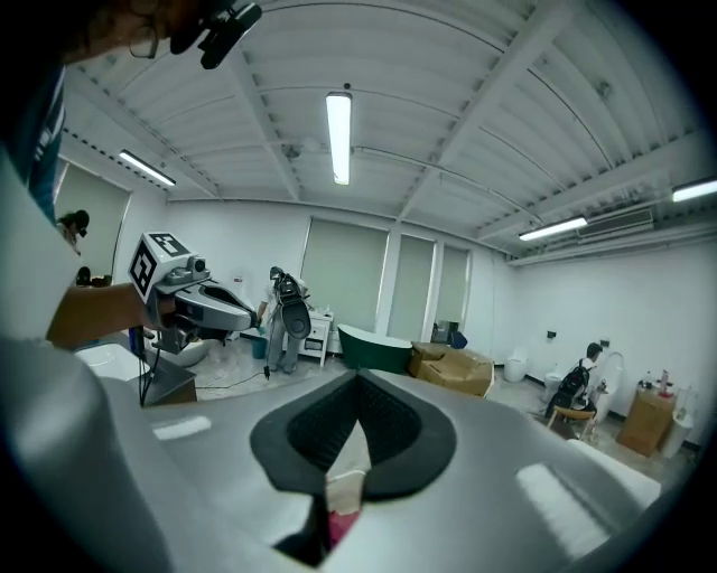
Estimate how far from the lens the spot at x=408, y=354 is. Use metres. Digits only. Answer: 2.71
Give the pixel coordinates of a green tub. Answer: x=378, y=347
